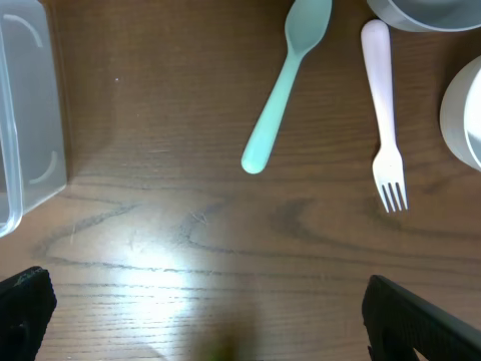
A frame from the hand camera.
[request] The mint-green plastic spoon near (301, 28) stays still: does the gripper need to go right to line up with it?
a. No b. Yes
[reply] b
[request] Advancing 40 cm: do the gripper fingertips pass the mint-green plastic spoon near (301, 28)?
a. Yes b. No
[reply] a
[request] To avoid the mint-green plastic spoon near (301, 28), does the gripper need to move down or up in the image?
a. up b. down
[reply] b
